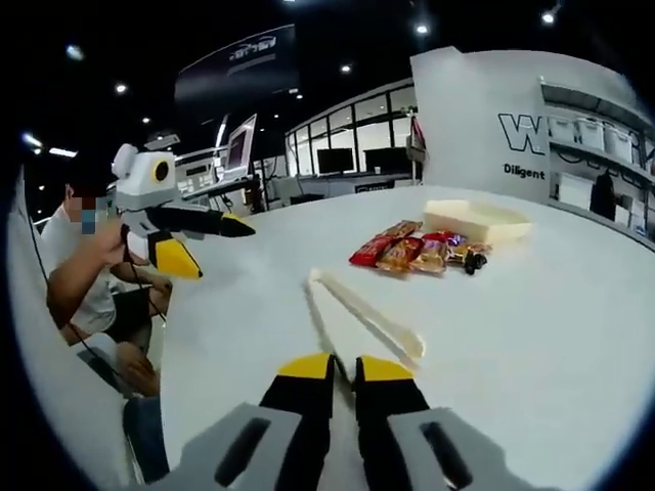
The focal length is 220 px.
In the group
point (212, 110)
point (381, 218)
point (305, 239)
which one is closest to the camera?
point (305, 239)

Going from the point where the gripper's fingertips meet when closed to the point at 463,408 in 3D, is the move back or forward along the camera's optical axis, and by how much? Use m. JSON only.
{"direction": "back", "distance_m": 0.050}

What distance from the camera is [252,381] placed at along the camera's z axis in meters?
0.111

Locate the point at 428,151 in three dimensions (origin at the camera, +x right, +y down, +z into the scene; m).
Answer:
(1.124, -1.355, 2.324)

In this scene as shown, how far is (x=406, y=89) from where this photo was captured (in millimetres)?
2668

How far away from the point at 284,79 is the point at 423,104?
2.520m

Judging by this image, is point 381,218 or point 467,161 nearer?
point 381,218

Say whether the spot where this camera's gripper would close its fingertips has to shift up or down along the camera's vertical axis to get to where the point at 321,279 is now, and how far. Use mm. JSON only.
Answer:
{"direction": "up", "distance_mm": 34}

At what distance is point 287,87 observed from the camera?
56.7cm

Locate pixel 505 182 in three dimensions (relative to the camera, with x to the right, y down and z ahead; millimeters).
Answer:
(1891, -873, 1813)

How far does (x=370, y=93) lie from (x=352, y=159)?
181.0 centimetres

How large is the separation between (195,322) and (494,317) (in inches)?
10.26

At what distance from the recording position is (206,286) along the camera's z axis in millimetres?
228

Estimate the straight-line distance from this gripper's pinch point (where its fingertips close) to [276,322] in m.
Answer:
0.072

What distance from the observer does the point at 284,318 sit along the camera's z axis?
0.168 metres

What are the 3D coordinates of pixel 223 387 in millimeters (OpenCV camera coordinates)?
(-73, 80, 104)

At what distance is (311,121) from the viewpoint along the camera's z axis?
437.4 centimetres

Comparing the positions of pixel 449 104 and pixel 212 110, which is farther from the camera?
pixel 212 110

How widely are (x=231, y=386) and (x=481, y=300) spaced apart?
0.203m

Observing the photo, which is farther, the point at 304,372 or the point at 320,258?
the point at 320,258

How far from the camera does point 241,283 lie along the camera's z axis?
0.229 m

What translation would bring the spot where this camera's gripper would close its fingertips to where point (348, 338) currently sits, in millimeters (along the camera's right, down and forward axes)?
(-5, -1, 14)

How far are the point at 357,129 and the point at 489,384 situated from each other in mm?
4520

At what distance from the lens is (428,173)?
2.444 metres

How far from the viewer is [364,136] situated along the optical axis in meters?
3.686

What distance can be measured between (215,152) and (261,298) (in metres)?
5.688

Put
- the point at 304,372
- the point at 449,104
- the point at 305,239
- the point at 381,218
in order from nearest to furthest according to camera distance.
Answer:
the point at 304,372 → the point at 305,239 → the point at 381,218 → the point at 449,104
